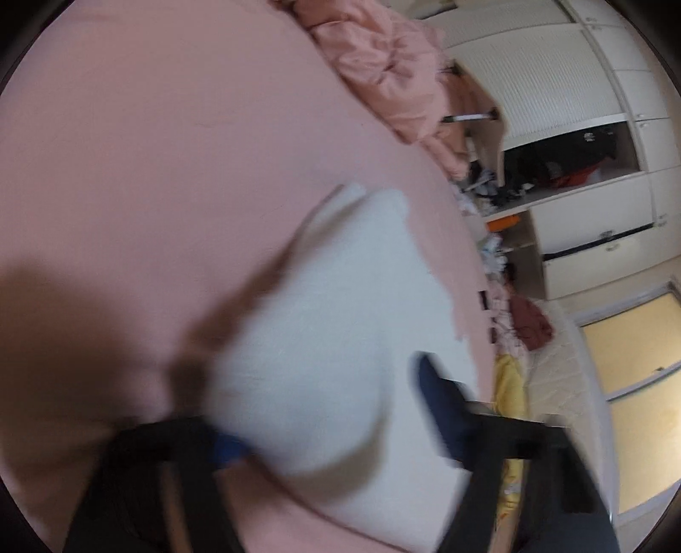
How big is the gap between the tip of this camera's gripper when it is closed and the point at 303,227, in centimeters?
7.5

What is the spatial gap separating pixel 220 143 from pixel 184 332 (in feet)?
0.304

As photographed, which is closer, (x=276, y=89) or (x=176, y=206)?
(x=176, y=206)

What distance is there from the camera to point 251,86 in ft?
0.437

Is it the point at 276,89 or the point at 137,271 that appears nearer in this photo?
the point at 137,271

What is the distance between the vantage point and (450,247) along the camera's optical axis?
21.13 inches

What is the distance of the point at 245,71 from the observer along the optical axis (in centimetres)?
13.1

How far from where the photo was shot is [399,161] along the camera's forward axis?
38.0 centimetres

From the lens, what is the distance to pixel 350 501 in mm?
100

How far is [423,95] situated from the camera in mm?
340

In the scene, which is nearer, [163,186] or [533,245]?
[163,186]

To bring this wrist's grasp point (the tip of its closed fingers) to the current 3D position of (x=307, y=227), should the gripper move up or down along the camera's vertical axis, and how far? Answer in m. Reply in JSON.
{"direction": "up", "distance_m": 0.070}

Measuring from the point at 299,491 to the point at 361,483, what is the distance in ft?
0.114

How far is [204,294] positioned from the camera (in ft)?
0.290

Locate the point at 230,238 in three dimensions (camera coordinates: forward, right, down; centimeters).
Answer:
(10.4, -4.7, -2.1)

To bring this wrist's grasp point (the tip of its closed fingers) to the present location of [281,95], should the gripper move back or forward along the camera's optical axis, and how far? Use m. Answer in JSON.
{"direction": "forward", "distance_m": 0.031}

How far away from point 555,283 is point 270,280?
178.1 cm

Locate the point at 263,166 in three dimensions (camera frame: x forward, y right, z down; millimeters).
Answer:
(130, -43, -67)

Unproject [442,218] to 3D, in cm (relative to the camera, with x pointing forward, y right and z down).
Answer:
(55.4, 23.1, -15.8)

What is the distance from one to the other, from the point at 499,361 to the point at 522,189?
42.25 inches

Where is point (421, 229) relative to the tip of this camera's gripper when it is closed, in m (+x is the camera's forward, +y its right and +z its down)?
(0.239, 0.120, -0.121)

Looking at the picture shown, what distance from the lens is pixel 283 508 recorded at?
0.276 ft

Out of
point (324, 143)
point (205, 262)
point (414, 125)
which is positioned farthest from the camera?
point (414, 125)

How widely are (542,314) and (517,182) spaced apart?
30.46 inches

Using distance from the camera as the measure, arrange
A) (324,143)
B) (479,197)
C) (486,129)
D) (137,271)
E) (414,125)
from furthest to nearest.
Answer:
(479,197), (486,129), (414,125), (324,143), (137,271)

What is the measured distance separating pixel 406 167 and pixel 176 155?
40.0 centimetres

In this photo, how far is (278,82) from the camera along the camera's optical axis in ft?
0.530
